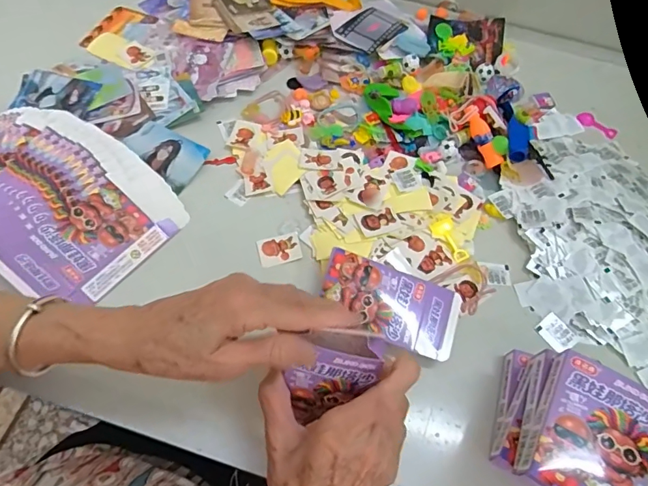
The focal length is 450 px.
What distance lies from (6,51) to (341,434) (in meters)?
0.584

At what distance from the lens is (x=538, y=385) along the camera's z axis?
0.330 m

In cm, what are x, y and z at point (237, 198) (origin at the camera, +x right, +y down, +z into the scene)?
(-8.9, -4.6, 46.9)

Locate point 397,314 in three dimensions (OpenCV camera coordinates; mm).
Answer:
(64, 62, 393)

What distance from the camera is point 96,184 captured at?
0.426 metres

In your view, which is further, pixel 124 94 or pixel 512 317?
pixel 124 94

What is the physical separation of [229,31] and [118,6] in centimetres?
18.1

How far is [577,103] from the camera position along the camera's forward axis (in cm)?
58.9

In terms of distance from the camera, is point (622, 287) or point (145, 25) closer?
point (622, 287)

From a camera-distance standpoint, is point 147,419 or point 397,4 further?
point 397,4

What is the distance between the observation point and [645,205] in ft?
1.514

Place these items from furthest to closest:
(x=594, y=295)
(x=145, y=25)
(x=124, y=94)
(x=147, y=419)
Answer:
(x=145, y=25)
(x=124, y=94)
(x=594, y=295)
(x=147, y=419)

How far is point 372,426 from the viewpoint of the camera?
0.283m

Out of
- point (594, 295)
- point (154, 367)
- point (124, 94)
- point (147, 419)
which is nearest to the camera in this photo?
point (154, 367)

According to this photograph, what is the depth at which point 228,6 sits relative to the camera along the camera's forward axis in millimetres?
580

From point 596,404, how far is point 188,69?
51.6 cm

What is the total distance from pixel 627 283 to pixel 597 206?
82mm

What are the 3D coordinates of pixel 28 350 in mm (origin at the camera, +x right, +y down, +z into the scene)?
(-179, 65, 275)

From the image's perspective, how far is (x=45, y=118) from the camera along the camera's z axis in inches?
17.85

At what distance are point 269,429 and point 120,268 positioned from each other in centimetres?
21.3

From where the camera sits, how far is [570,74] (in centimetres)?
60.8

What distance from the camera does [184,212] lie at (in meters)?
0.456

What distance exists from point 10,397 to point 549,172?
42.75 inches
